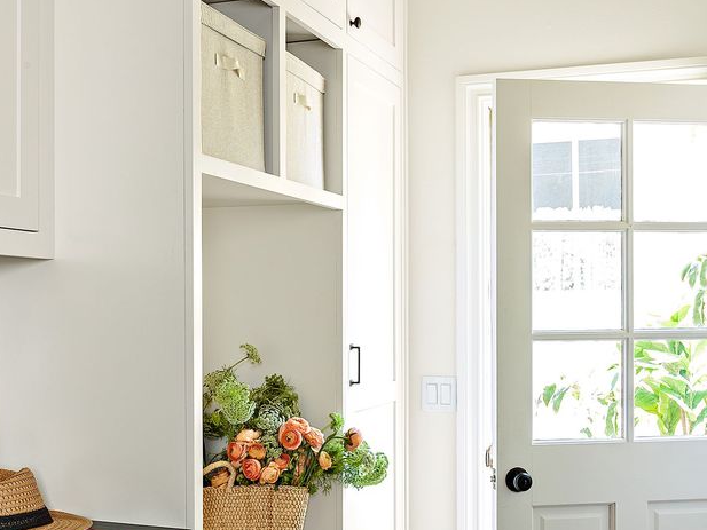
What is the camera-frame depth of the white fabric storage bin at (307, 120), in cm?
267.6
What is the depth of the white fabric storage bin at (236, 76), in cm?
226.4
